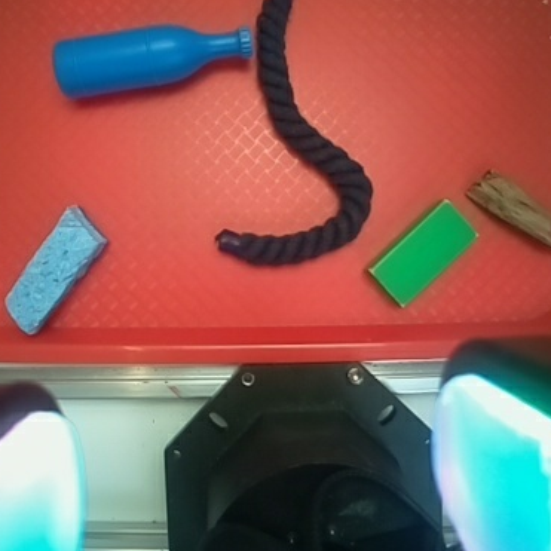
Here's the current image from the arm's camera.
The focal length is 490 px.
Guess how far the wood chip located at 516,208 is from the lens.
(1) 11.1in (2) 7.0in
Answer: (1) 11.1in
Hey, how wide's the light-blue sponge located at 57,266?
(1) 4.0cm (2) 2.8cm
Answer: (2) 2.8cm
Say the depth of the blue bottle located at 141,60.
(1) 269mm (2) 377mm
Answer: (1) 269mm
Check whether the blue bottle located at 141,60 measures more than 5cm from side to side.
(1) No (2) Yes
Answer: (1) No
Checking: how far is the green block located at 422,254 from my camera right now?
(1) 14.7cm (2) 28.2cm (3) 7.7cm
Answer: (2) 28.2cm
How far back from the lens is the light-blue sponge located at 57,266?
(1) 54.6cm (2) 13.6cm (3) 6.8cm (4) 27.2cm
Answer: (4) 27.2cm
